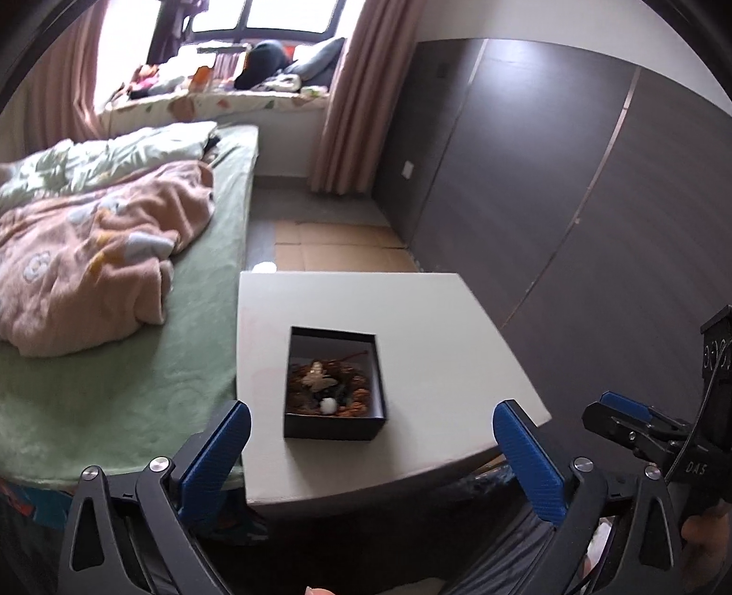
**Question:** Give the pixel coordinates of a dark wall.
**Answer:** [580, 201]

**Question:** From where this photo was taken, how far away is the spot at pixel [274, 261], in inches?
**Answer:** 48.6 in.

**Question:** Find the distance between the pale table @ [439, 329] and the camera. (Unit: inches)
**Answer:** 18.7 in.

